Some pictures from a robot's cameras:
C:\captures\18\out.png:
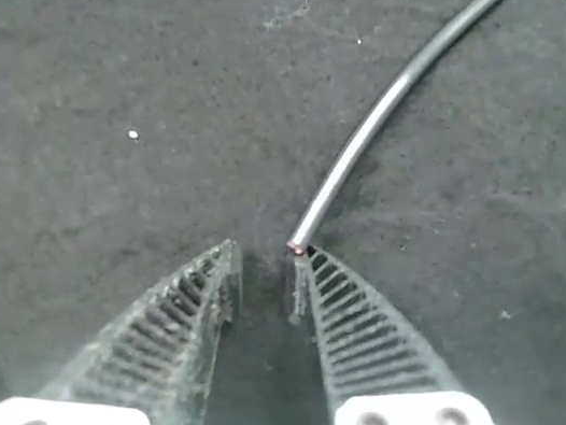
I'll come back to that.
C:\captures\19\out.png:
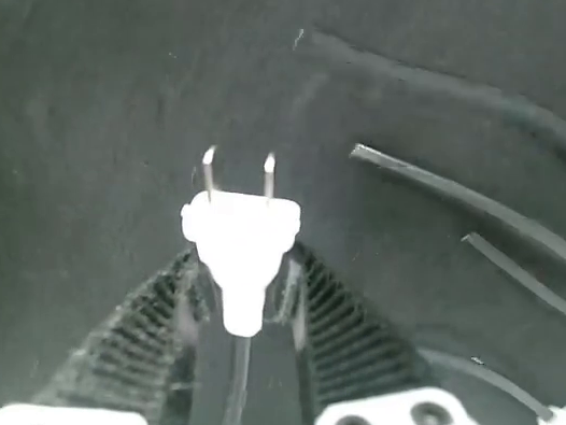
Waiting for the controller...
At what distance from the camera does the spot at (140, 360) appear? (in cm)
It's about 8.9 centimetres away.

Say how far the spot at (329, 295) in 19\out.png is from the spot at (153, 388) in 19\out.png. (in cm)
Around 4.1 centimetres, point to point.

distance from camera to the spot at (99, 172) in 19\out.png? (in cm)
Around 17.7 centimetres.

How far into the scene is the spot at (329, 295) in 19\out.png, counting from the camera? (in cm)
The camera is 10.7 centimetres from the spot at (329, 295) in 19\out.png.

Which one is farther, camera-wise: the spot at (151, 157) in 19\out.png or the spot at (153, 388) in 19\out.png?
I'd go with the spot at (151, 157) in 19\out.png.

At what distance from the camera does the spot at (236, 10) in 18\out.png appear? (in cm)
That's 13.2 centimetres.

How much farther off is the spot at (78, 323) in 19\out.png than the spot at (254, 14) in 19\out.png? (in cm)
3.4 centimetres.

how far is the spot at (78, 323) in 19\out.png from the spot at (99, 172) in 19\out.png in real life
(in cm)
Somewhere around 6.4 centimetres.

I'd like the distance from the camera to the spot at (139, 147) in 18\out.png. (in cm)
Close to 12.9 centimetres.

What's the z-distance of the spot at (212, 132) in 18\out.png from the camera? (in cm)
Estimated at 12.9 centimetres.

